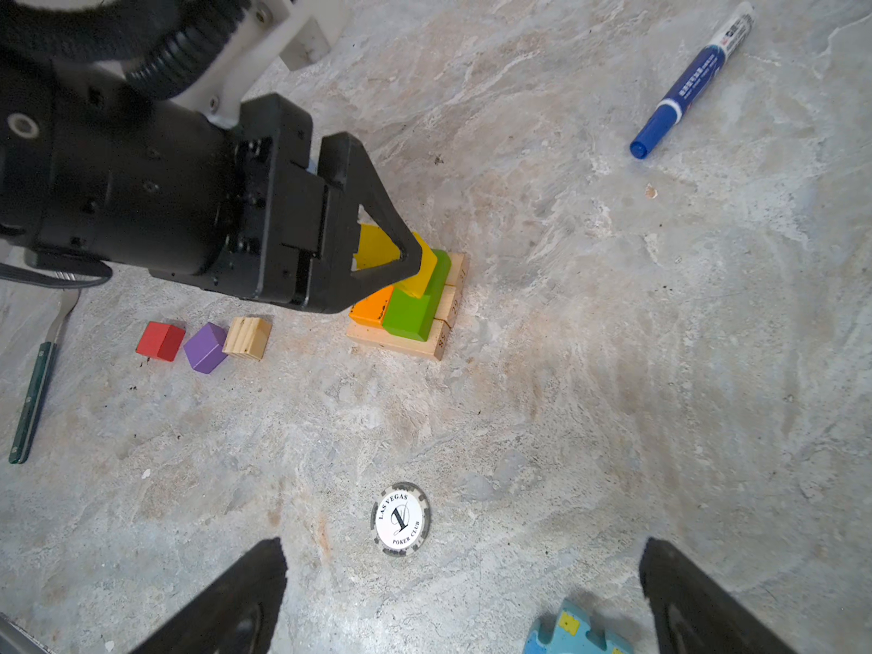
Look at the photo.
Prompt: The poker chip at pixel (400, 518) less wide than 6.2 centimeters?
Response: yes

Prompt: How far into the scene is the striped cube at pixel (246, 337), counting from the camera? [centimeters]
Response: 30.3 centimeters

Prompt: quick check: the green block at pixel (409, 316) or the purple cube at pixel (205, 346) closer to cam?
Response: the green block

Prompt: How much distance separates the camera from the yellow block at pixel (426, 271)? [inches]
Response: 9.2 inches

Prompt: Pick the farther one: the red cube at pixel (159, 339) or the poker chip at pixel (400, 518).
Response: the red cube

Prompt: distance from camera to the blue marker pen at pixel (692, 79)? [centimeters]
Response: 25.7 centimeters

